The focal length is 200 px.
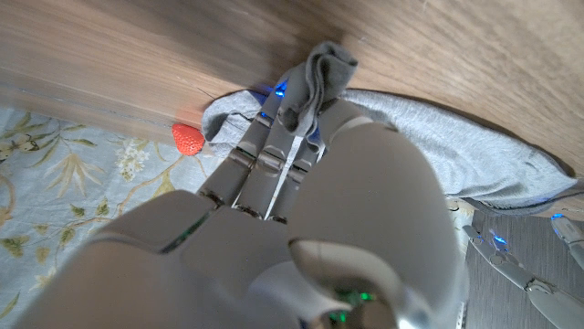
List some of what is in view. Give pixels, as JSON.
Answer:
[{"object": "ball", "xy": [187, 138]}, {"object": "grey fabric", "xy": [321, 67]}]

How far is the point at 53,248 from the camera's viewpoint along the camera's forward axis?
1.541 feet

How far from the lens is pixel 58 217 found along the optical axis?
48.1cm

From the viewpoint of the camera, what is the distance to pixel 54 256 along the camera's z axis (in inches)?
18.44

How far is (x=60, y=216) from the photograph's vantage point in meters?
0.482

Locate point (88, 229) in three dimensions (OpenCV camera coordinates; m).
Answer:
(-0.500, 0.129, 0.493)

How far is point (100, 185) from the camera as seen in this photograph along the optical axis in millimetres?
509

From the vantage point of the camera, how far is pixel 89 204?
0.501 m

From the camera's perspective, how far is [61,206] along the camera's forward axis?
19.08 inches

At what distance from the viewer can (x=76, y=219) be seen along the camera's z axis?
1.609ft
